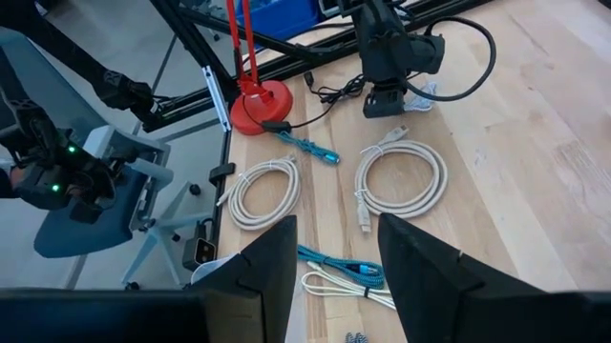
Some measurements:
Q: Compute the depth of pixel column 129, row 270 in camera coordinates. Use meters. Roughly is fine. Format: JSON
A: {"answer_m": 1.61}
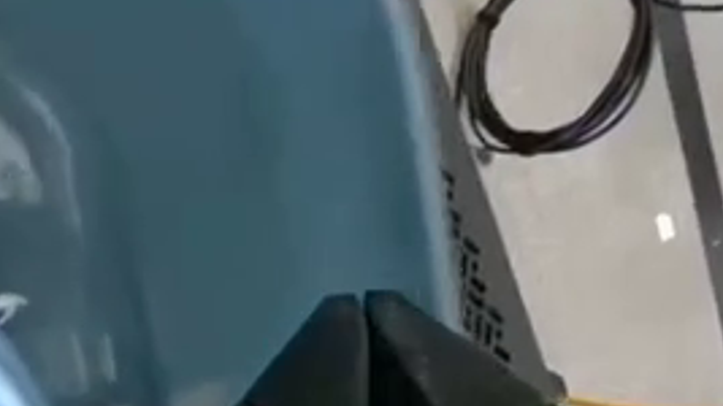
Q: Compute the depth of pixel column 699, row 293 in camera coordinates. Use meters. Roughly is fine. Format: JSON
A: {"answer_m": 1.36}
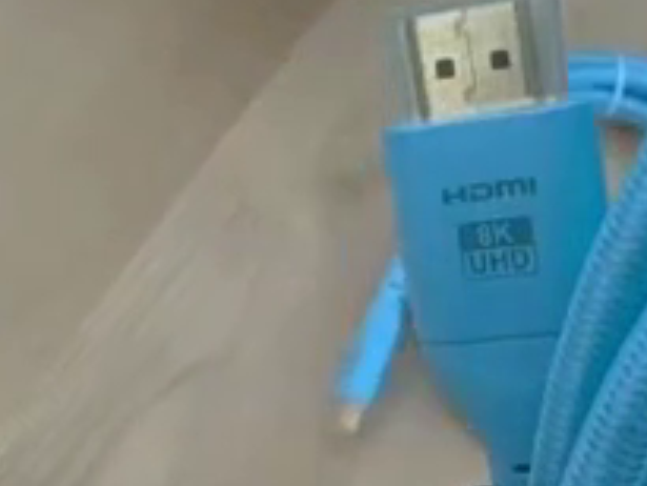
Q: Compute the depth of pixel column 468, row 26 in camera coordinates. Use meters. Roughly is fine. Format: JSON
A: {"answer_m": 0.09}
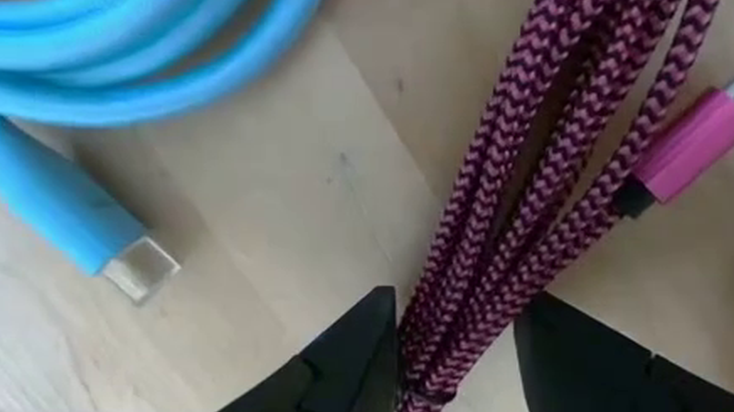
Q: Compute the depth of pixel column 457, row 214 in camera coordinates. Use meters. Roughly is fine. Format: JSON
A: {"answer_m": 0.10}
